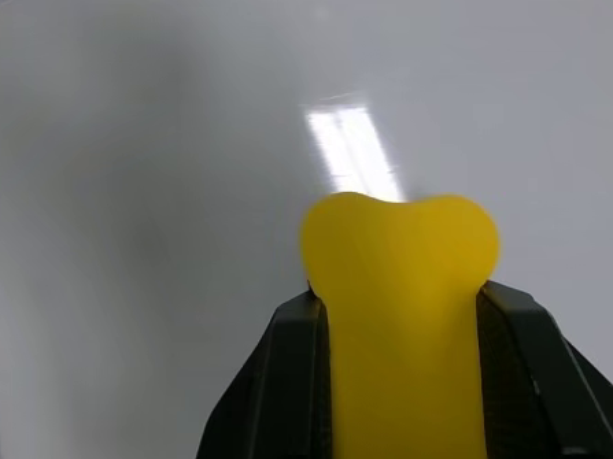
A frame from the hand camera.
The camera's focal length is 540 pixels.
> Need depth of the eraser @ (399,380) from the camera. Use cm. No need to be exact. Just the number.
8
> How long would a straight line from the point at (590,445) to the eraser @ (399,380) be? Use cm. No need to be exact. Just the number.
3
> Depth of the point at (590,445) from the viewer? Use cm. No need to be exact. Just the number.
6
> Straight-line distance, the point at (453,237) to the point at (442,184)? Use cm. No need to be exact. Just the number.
3
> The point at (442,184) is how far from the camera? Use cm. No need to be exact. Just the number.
12
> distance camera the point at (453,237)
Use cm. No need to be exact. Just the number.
9
